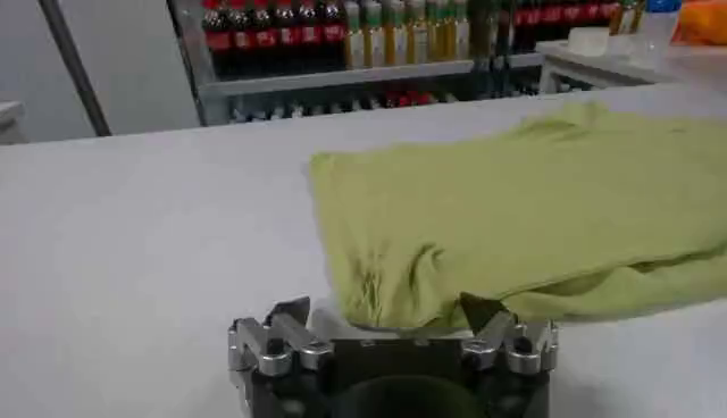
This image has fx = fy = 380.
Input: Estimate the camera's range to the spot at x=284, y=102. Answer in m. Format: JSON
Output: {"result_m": 1.461}
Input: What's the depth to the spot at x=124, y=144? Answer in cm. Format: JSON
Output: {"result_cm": 53.9}
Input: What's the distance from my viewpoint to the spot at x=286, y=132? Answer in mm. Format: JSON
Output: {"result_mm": 542}
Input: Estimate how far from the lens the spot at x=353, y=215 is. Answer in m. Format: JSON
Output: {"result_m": 0.332}
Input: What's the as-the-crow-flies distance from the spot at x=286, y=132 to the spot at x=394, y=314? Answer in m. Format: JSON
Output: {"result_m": 0.385}
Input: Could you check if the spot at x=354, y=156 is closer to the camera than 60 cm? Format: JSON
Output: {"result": true}
